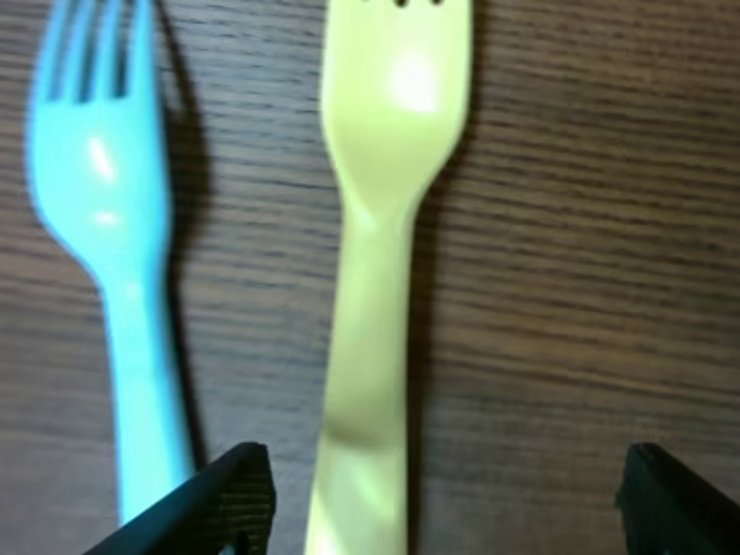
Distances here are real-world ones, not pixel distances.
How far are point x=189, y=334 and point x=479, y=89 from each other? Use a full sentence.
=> The real-world distance between point x=189, y=334 and point x=479, y=89 is approximately 7.6 cm.
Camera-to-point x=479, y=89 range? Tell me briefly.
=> Point x=479, y=89 has a depth from the camera of 10.4 cm.
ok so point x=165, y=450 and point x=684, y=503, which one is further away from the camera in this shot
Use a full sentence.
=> Given point x=165, y=450 and point x=684, y=503, the farther one from the lens is point x=165, y=450.
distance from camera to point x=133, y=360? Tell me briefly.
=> Point x=133, y=360 is at a depth of 12.4 cm.
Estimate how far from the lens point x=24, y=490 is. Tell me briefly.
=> The camera depth at point x=24, y=490 is 14.4 cm.
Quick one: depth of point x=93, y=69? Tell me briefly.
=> The distance from the camera to point x=93, y=69 is 11.3 cm.
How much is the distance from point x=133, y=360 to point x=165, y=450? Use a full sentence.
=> Measured point to point, point x=133, y=360 and point x=165, y=450 are 2.0 cm apart.
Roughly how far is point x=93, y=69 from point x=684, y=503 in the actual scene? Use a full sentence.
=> In the real scene, point x=93, y=69 and point x=684, y=503 are separated by 11.9 cm, point to point.
